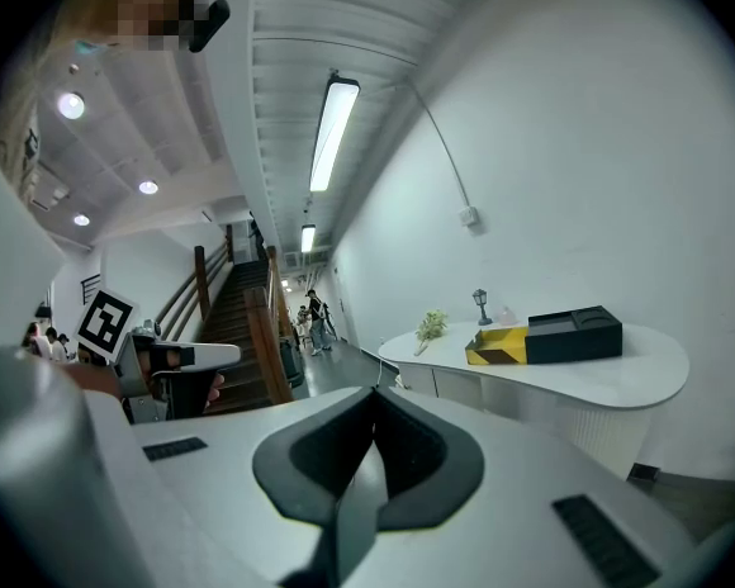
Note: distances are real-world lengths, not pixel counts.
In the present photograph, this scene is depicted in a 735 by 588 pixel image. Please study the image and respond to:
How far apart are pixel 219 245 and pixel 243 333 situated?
10.005 ft

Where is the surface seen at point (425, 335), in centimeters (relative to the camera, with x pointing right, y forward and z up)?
(28.6, 91.6, -20.7)

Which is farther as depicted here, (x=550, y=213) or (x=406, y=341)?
(x=406, y=341)

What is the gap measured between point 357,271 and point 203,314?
105.93 inches

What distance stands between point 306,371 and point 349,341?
1378 millimetres

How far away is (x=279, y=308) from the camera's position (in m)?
3.241

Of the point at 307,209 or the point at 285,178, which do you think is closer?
the point at 285,178

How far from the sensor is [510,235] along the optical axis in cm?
75.0

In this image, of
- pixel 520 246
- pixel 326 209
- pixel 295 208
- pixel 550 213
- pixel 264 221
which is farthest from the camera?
pixel 326 209

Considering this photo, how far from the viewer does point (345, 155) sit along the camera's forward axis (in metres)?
1.848

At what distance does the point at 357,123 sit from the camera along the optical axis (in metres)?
1.433

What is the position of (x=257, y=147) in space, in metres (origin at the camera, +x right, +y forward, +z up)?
(-0.904, 1.210, 1.174)

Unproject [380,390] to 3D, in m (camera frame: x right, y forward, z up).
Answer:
(0.007, 0.100, -0.054)

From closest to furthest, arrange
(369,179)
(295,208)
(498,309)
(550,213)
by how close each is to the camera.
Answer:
(550,213) → (498,309) → (369,179) → (295,208)

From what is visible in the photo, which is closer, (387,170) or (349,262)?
(387,170)

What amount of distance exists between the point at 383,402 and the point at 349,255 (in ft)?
10.263

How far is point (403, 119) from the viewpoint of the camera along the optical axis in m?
1.193

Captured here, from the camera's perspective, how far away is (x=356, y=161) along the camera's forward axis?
1991mm

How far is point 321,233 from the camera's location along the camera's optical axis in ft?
12.835

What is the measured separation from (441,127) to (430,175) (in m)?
0.325

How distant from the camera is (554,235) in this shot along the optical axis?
0.557 m

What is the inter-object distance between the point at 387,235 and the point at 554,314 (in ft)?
5.199

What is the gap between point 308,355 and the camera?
3.981 m
